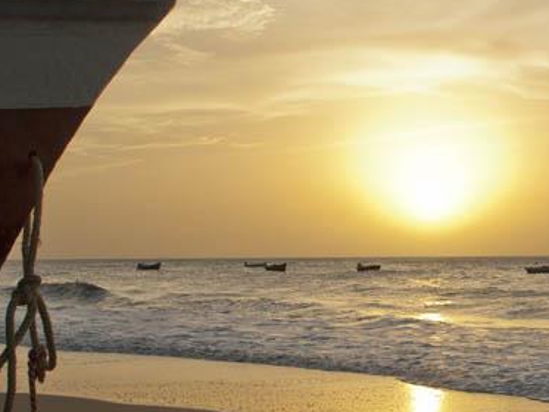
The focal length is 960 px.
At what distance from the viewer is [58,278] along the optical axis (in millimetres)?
72452

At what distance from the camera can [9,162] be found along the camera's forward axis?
318 cm

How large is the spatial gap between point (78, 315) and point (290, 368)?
13492mm

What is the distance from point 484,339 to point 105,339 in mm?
7395

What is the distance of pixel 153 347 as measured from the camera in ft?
57.5

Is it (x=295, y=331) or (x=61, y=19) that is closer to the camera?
(x=61, y=19)

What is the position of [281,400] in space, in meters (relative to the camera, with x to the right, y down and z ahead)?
(0.09, 2.28, 11.22)

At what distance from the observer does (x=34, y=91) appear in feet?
10.4

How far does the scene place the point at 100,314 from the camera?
89.8 ft

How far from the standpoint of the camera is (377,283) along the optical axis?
179 feet

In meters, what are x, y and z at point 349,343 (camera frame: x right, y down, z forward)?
(1.35, 2.50, 17.27)

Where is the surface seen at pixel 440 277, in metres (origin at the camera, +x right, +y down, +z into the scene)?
(11.34, 4.87, 64.67)

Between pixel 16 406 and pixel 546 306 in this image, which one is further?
pixel 546 306

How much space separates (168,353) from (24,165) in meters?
14.0

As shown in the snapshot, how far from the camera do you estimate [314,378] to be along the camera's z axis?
43.7 feet

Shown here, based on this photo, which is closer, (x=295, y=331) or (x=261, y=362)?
(x=261, y=362)

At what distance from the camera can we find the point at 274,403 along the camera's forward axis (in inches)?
432

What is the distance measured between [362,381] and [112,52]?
10212 millimetres

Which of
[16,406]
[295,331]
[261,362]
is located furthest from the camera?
[295,331]

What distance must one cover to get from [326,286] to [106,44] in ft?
154

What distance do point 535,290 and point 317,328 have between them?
75.0 feet

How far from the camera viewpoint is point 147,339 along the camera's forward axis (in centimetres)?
1900

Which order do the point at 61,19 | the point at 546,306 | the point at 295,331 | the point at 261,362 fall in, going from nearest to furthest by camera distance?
1. the point at 61,19
2. the point at 261,362
3. the point at 295,331
4. the point at 546,306
